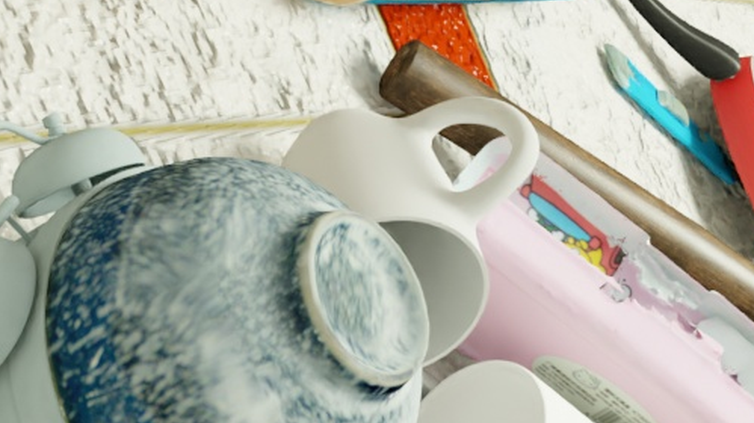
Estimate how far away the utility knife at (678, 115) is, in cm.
88.2
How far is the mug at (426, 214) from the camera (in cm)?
50.1
